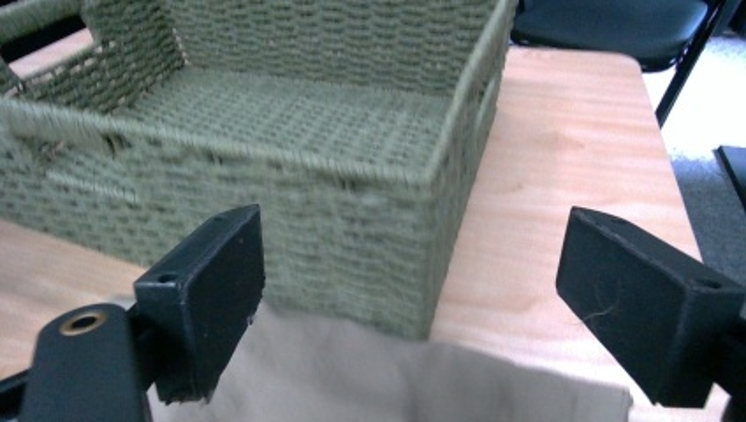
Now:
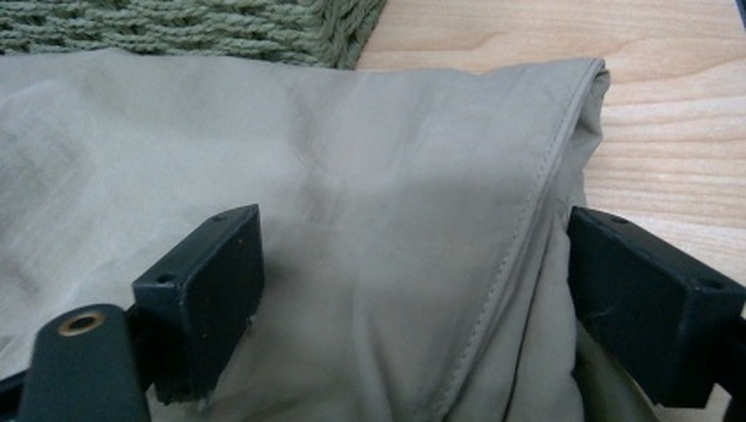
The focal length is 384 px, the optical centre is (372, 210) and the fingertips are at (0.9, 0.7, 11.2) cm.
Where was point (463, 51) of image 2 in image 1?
[516, 313]
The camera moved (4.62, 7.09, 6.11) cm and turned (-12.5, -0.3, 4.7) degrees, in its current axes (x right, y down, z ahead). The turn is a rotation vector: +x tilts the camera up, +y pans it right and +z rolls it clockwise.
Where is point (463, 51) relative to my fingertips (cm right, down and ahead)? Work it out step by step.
Same point in image 1: (516, 313)
Lens distortion: small
Corrected for the turn = (516, 313) rotated by (12.5, 0.3, -4.7) degrees = (518, 215)
Disparity in y = 215 - 51 = 164 px
Pixels from centre = 215 - 210 = 5 px
Depth = (focal length * move down - pixels from centre * move ahead) / disparity = (384 * 7.09 - 5 * 6.11) / 164 = (2722.56 - 30.55) / 164 = 2692.01 / 164 = 16.4 cm
Right of the camera = (x - centre x) * depth / focal length = (463 - 372) * 16.4 / 384 = 3.9 cm
Down from the camera = (y - centre y) * depth / focal length = (51 - 210) * 16.4 / 384 = -6.8 cm
Offset = (right, down, depth) - fingertips = (3.9, -6.8, 16.4) - (0.9, 0.7, 11.2) = (3.0, -7.5, 5.2) cm
Between the fingers? no
